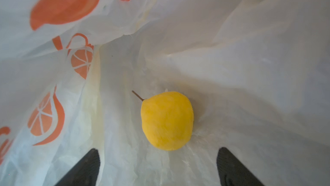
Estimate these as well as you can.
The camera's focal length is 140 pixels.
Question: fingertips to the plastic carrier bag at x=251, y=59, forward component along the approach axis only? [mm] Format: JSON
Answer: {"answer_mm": 75}

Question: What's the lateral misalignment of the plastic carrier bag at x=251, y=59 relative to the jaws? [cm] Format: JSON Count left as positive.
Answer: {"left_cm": -9.8}

